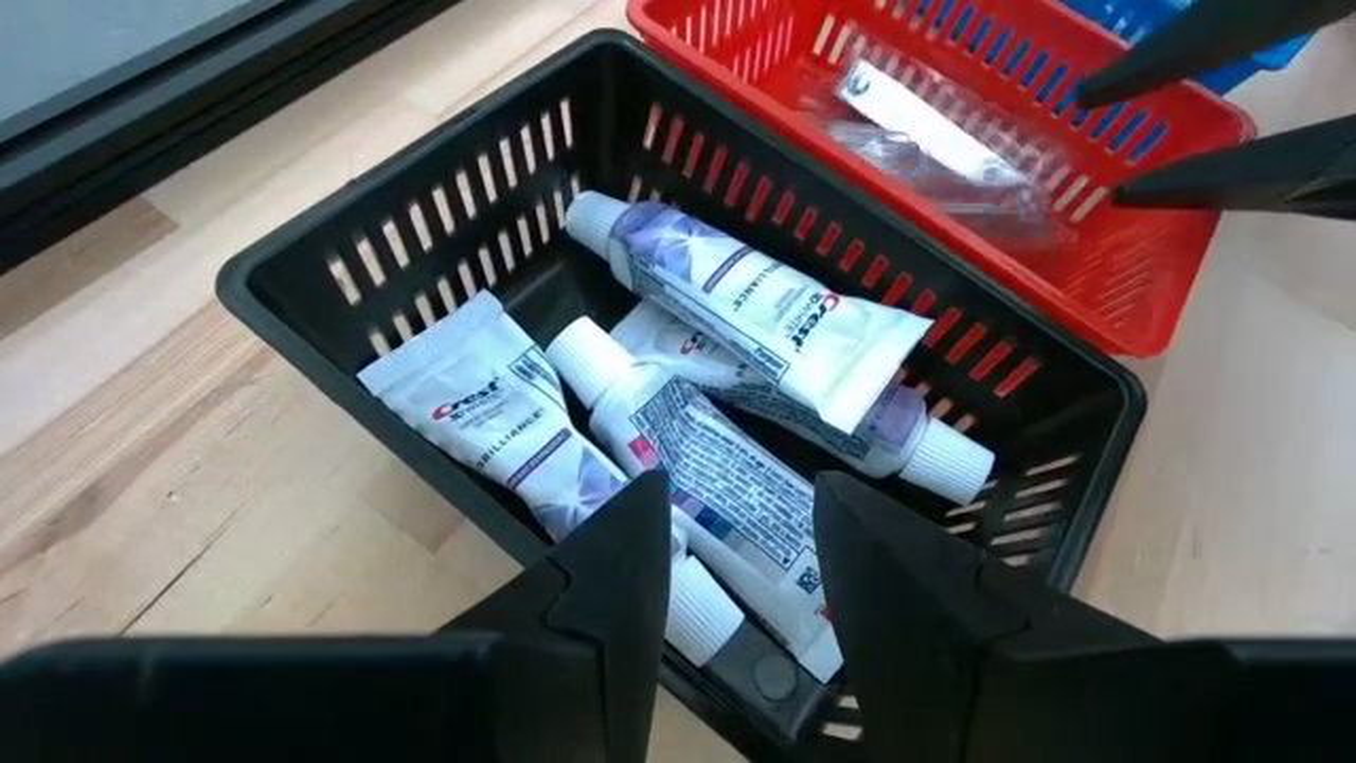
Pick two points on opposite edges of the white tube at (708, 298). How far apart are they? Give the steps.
Real size ≈ 8.7 cm
Edge pixels: (577, 241), (890, 378)
Apparent size = √((890 − 577)² + (378 − 241)²) = 342 px
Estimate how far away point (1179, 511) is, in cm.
19.9
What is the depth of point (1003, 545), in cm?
14.4
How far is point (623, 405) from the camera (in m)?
0.161
